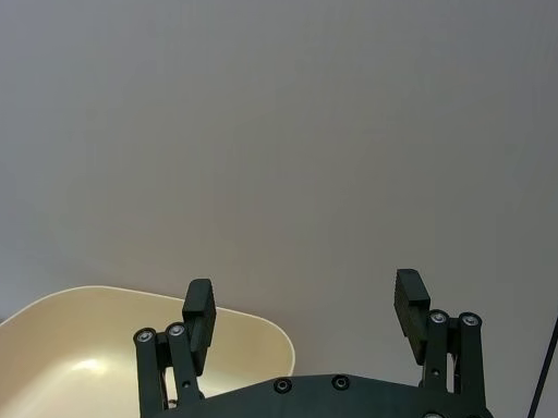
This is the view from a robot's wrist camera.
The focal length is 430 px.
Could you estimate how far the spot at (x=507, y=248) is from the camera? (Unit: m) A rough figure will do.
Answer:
Around 0.27 m.
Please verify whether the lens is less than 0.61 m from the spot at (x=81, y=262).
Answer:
yes
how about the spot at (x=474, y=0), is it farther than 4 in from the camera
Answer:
yes
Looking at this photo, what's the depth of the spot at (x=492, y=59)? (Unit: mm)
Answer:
Roughly 228 mm.
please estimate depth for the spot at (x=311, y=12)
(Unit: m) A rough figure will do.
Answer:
The spot at (x=311, y=12) sits about 0.25 m away.
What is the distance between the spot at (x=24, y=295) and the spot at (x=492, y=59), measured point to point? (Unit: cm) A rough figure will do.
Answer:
~49 cm
